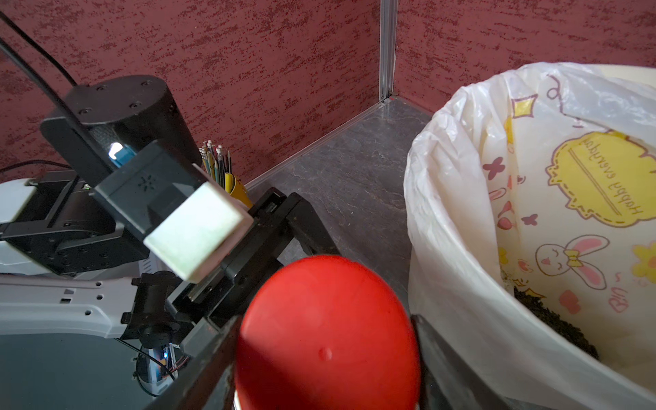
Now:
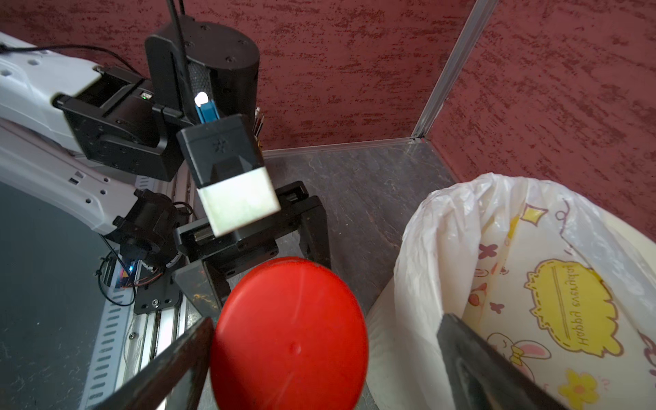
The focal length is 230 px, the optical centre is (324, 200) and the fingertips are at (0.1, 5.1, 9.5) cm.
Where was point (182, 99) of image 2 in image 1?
[109, 167]
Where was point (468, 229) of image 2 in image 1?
[462, 155]
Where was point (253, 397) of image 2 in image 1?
out of view
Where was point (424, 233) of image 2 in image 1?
[417, 180]
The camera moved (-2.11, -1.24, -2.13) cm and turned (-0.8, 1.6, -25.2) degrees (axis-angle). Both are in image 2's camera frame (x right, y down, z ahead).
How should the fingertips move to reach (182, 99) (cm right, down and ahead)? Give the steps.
In image 1: (109, 167)
Lens distortion: small
Without the rotation = (109, 167) rotated by (0.8, -1.6, 25.2) degrees = (132, 70)
Disparity in x = 132 - 182 = -50 px
Pixels from centre = 132 - 324 = -192 px
Depth = (focal length × move right - pixels from centre × move ahead) / disparity = (230 × (-2.11) - (-192) × (-2.13)) / (-50) = (-485.3 - 408.96) / (-50) = -894.26 / (-50) = 17.9 cm
Right of the camera ≈ -11.0 cm
Down from the camera ≈ -7.3 cm
From the fingertips = (right, down, depth) - fingertips = (-11.0, -7.3, 17.9) - (0.1, 5.1, 9.5) = (-11.1, -12.4, 8.4) cm
Between the fingers? no
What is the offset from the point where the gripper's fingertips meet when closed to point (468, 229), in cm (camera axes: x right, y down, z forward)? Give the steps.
In image 1: (462, 155)
Lens distortion: small, but non-square pixels can throw off triangulation
Depth by eye ≈ 22.0 cm
Right of the camera ≈ 13.8 cm
Down from the camera ≈ 2.6 cm
From the fingertips = (right, down, depth) - fingertips = (13.8, 2.6, 22.0) - (0.1, 5.1, 9.5) = (13.7, -2.5, 12.5) cm
Between the fingers? no
